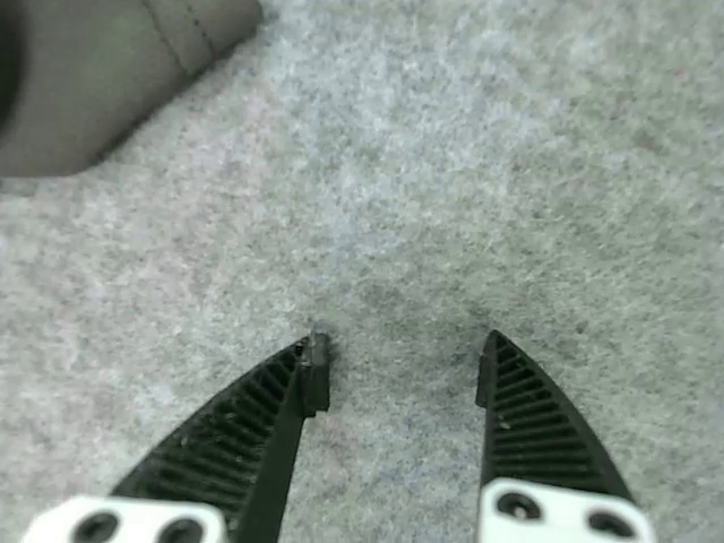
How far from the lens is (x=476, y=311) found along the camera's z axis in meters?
0.12

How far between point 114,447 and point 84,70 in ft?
0.29

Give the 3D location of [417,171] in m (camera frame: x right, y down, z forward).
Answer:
(0.015, -0.020, 0.111)

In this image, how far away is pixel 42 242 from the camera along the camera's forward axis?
115mm

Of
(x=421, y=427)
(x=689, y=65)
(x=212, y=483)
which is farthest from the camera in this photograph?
(x=421, y=427)

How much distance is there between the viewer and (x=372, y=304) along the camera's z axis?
119 mm

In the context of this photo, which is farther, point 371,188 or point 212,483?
point 371,188

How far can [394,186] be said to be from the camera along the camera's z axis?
0.11 meters

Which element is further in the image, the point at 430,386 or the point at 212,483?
the point at 430,386

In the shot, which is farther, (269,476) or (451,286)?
(451,286)

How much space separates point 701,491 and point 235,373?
12.5 centimetres

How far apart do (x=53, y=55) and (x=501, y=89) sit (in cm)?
8.6

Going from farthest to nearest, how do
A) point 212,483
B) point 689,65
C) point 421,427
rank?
point 421,427, point 689,65, point 212,483

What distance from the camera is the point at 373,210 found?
113 mm

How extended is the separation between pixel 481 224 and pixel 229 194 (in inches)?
2.19

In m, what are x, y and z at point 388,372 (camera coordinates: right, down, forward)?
(0.009, 0.026, 0.124)

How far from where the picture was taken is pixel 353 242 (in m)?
0.12

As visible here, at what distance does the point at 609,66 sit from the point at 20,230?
0.13 meters

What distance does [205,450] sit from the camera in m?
0.09

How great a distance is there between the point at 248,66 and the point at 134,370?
0.07 metres

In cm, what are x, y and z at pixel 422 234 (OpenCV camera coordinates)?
(1.6, -0.7, 11.4)

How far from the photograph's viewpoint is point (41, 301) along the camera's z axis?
0.388ft

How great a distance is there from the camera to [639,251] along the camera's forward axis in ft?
0.38
